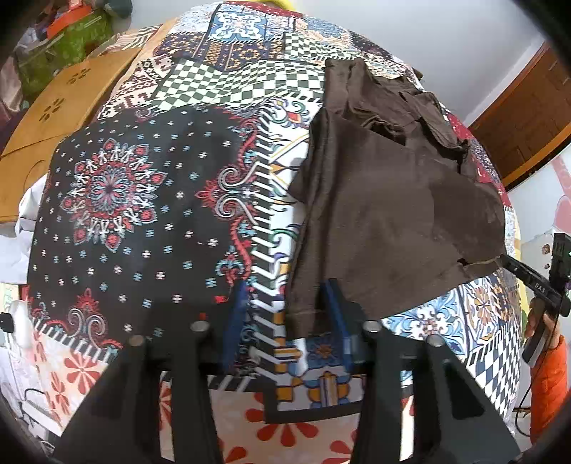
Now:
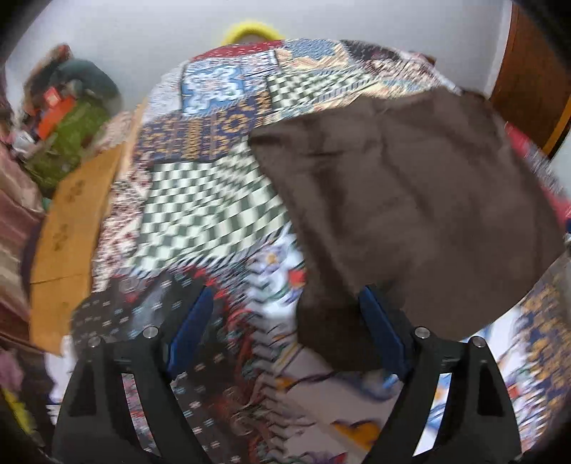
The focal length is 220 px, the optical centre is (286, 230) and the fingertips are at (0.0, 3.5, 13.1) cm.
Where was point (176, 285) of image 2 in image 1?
[194, 112]
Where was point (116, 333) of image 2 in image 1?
[120, 137]
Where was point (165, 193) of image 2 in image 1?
[182, 79]
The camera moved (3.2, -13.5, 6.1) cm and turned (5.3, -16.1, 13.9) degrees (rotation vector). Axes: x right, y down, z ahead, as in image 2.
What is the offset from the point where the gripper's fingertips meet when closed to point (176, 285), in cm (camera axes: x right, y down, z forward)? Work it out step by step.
Match in image 1: (194, 112)
Lens distortion: too large to triangulate
Depth by eye: about 17.1 cm
Right of the camera: about -9.7 cm
Down from the camera: about 4.9 cm
Offset = (right, down, depth) - fingertips = (-9.7, 4.9, 17.1) - (0.0, 3.5, 13.1) = (-9.7, 1.4, 4.0) cm
If I closed now, would that point be between the fingertips? no
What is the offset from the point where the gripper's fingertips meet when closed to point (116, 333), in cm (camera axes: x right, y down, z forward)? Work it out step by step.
Match in image 1: (120, 137)
Lens distortion: too large to triangulate
Depth by eye: about 14.2 cm
Right of the camera: about -15.9 cm
Down from the camera: about 9.6 cm
Offset = (right, down, depth) - fingertips = (-15.9, 9.6, 14.2) - (0.0, 3.5, 13.1) = (-15.9, 6.1, 1.1) cm
If I closed now, would that point be between the fingertips? no
